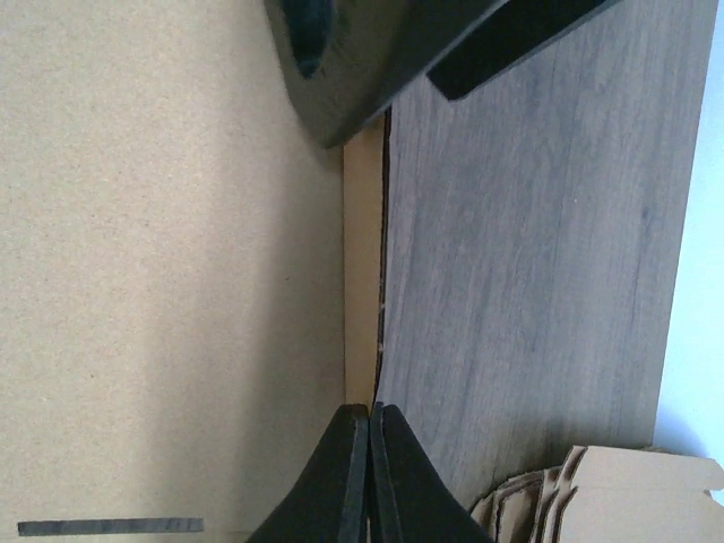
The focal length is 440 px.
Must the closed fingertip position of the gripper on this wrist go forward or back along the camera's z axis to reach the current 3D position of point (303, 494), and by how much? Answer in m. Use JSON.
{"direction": "back", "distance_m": 0.036}

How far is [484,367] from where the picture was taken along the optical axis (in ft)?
0.91

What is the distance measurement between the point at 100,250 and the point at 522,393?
0.27m

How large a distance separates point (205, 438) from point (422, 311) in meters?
0.12

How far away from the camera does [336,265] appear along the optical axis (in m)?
0.21

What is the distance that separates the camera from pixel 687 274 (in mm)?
463

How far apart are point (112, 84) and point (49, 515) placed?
0.15 metres

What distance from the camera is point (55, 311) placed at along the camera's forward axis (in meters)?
0.14

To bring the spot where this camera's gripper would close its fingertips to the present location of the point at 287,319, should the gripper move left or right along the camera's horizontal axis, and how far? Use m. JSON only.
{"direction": "left", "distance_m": 0.033}

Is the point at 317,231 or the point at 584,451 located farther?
the point at 584,451

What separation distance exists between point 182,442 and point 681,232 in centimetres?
49.4

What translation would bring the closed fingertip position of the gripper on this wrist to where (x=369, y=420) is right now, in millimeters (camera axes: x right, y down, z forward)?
(0, -6, -10)

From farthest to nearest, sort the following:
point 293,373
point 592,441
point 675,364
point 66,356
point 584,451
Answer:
1. point 675,364
2. point 592,441
3. point 584,451
4. point 293,373
5. point 66,356

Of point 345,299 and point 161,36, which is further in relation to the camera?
point 345,299

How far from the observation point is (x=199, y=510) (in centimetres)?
17.7

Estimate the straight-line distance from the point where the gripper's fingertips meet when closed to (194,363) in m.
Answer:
0.10

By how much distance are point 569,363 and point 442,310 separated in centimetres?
15.0

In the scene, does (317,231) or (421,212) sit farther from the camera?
(421,212)

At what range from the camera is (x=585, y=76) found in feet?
1.05

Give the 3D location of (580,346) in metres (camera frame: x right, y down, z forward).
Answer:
(0.173, 0.059, 0.344)

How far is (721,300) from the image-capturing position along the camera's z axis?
1.434ft

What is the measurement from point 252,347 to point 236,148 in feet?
0.27

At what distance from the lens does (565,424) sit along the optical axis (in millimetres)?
339

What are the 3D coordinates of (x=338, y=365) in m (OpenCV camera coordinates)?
(-0.010, 0.045, 0.211)

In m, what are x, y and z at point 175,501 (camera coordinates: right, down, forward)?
(-0.072, 0.090, 0.172)

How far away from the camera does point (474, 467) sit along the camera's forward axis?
0.910ft

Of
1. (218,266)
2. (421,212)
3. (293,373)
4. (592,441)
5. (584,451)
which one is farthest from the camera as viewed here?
(592,441)
